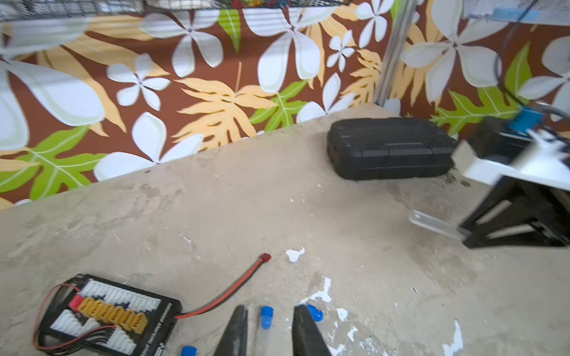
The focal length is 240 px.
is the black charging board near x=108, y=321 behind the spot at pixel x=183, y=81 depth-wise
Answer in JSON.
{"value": false}
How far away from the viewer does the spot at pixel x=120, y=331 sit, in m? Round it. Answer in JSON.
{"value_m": 0.26}
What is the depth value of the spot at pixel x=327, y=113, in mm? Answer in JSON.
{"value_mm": 736}
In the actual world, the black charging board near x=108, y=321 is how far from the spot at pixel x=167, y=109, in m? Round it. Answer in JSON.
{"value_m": 0.36}
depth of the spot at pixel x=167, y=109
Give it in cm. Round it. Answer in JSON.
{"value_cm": 48}
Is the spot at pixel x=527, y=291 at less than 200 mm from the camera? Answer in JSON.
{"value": false}
